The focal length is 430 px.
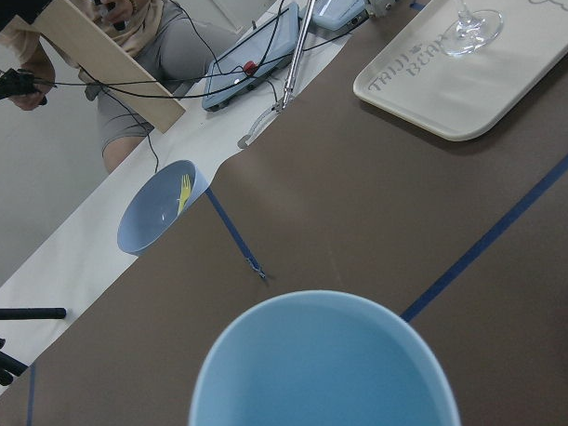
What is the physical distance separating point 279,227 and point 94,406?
0.324m

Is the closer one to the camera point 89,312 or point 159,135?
point 89,312

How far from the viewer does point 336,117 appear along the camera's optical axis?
1.870 ft

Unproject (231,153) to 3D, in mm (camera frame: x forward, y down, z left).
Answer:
(904, -125, 109)

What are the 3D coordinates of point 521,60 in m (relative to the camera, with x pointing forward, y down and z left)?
(0.429, -0.152, -0.237)

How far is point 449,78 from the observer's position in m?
0.479

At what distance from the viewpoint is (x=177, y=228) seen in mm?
661

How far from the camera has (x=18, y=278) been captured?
1.259 metres

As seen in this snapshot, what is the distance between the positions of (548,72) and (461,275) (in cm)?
22.0

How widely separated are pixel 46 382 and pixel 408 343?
2.110 feet

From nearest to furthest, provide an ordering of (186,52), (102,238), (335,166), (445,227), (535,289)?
(535,289) < (445,227) < (335,166) < (102,238) < (186,52)

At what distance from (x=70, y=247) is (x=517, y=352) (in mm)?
1128

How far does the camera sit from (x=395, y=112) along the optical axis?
0.488 m

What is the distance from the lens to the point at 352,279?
410 millimetres

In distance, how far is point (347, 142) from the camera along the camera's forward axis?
20.82 inches

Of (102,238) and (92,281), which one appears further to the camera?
(102,238)

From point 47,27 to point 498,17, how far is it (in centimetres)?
95.6

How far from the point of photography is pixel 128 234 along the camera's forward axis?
0.791m

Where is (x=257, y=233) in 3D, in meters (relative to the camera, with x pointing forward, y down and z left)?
(0.537, 0.026, 0.033)

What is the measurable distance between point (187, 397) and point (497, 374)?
30.8cm

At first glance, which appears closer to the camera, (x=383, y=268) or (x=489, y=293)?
(x=489, y=293)

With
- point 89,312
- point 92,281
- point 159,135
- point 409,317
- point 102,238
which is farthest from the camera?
point 159,135

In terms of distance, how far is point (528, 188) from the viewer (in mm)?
354
